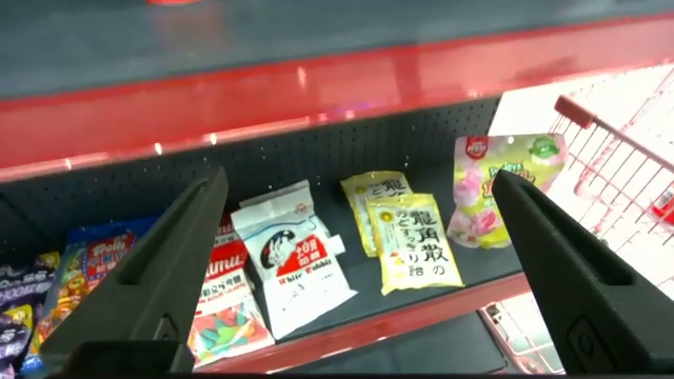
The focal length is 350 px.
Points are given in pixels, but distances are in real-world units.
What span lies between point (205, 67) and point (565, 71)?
25.0 cm

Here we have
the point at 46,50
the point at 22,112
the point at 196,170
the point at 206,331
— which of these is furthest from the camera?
the point at 196,170

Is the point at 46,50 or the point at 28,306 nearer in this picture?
the point at 46,50

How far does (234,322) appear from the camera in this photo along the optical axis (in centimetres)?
50.0

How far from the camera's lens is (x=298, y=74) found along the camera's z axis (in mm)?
207

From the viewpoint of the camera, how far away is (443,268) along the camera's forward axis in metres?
0.561

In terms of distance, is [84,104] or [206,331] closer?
[84,104]

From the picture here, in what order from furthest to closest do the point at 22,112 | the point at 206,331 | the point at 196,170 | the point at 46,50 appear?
the point at 196,170
the point at 206,331
the point at 46,50
the point at 22,112

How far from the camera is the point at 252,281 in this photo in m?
0.555

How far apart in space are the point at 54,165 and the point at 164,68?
3.22 inches

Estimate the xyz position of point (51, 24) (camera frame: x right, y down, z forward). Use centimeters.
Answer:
(-21.9, -13.2, 26.4)

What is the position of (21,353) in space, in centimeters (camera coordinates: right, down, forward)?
(-43.4, 21.8, 47.7)

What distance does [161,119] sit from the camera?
0.198m

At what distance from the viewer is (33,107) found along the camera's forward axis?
18.2 centimetres

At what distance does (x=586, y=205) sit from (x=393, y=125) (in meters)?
0.369

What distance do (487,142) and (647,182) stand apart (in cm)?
23.1

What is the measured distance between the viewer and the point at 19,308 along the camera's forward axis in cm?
51.7

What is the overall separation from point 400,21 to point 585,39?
0.136m

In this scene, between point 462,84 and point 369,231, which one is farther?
point 369,231

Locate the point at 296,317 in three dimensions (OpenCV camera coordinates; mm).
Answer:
(-57, 182, 513)

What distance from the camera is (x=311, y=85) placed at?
8.29 inches

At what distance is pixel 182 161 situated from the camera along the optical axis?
577mm

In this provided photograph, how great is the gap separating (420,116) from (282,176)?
290 mm
